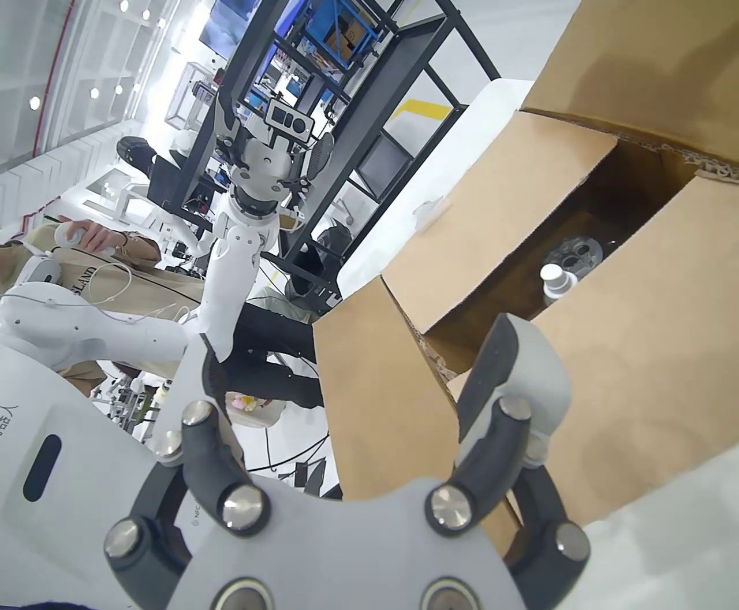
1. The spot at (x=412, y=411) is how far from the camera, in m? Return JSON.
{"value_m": 0.242}
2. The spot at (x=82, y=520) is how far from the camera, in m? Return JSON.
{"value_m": 0.269}
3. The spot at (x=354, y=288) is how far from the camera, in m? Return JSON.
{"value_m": 0.670}
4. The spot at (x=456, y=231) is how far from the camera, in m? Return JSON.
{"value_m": 0.299}
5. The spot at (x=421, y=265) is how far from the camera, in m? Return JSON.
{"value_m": 0.320}
